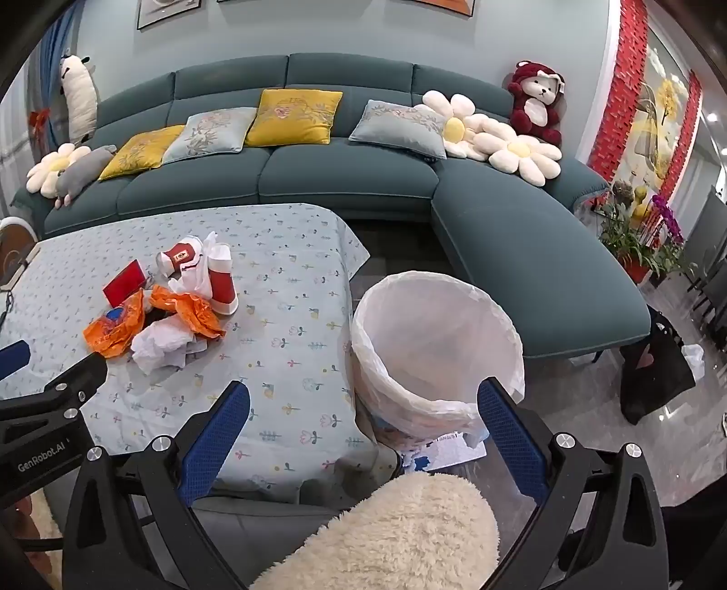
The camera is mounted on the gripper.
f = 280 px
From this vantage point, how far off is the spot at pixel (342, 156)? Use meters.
1.005 meters

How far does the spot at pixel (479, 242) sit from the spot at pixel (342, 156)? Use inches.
25.1 inches

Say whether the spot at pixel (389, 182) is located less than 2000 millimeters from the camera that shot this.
yes

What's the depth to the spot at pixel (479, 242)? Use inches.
29.2 inches

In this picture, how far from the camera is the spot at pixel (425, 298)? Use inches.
18.9 inches

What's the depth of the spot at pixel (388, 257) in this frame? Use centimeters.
125.0 centimeters

